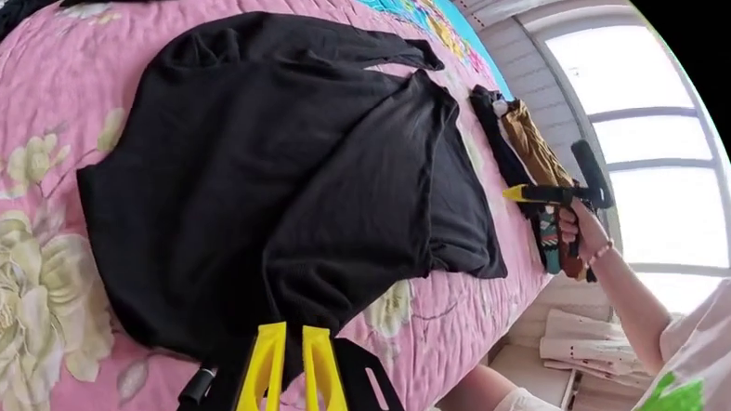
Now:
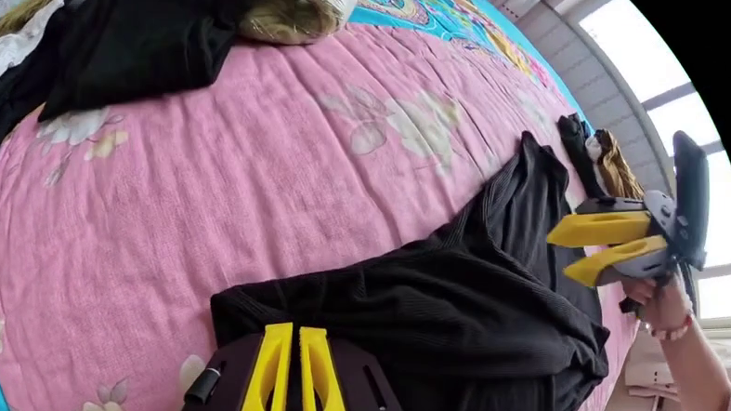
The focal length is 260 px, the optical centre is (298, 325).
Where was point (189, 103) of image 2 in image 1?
[163, 4]
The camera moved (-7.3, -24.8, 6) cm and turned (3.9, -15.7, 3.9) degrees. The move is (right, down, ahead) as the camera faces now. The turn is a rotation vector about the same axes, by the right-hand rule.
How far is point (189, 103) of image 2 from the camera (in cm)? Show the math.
Same point in image 1: (163, 4)
Lens distortion: too large to triangulate
Depth ≈ 20.3 cm
